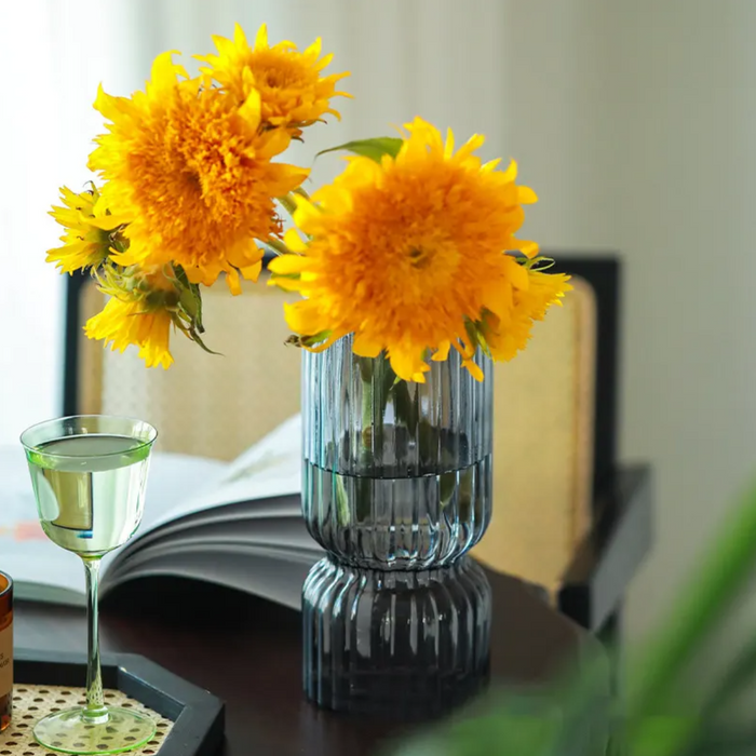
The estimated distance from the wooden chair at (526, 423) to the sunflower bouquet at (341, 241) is 95.1 centimeters.
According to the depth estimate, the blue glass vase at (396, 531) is 96.4 centimeters from the camera.
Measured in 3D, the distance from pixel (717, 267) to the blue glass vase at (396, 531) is 140.8 centimeters.
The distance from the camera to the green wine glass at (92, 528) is 91.6 centimeters.
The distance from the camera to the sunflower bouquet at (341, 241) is 80.8 centimeters.
